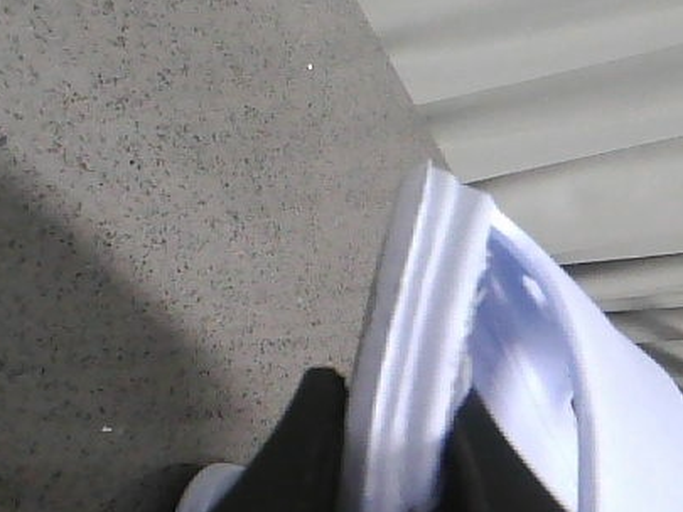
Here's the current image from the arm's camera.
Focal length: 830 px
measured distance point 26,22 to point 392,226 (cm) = 25
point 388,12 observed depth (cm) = 64
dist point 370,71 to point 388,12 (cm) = 6
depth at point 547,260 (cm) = 14
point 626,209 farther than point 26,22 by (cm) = 52
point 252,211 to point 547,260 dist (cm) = 31
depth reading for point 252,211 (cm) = 44
